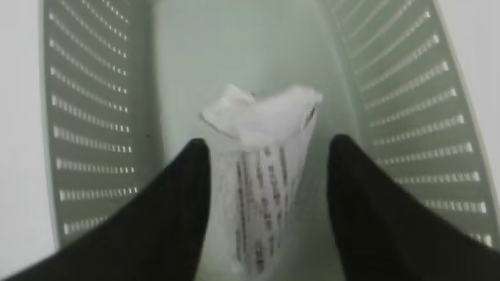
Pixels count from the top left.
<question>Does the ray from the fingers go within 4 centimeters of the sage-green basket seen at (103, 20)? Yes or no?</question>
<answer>no</answer>
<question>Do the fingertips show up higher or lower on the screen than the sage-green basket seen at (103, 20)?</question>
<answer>In the image, the fingertips appear lower than the sage-green basket seen at (103, 20).</answer>
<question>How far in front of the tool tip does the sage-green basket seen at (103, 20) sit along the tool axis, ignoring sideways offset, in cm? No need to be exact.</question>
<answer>Something like 9 centimeters.</answer>
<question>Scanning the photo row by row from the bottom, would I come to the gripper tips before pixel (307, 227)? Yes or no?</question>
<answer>No.</answer>
